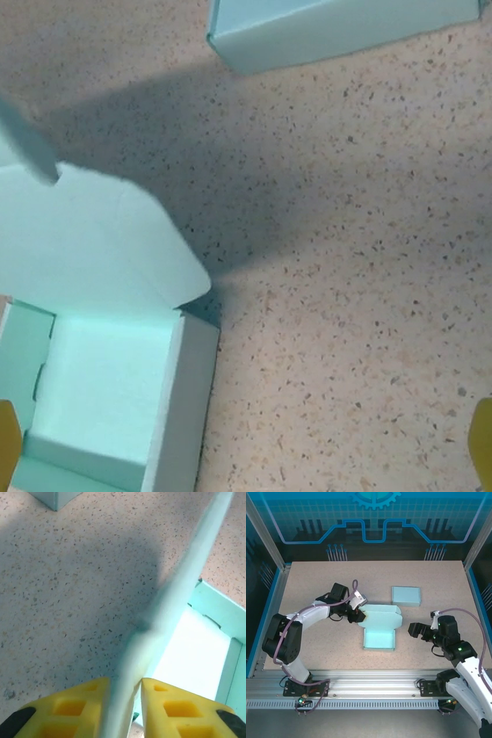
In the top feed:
Am I, at my fingertips, closer than 17 cm to the tray at column 113, row 399?
Answer:
nope
How far am I from the raised lid at column 60, row 243, measured at the fingertips?
Answer:
approximately 15.6 cm
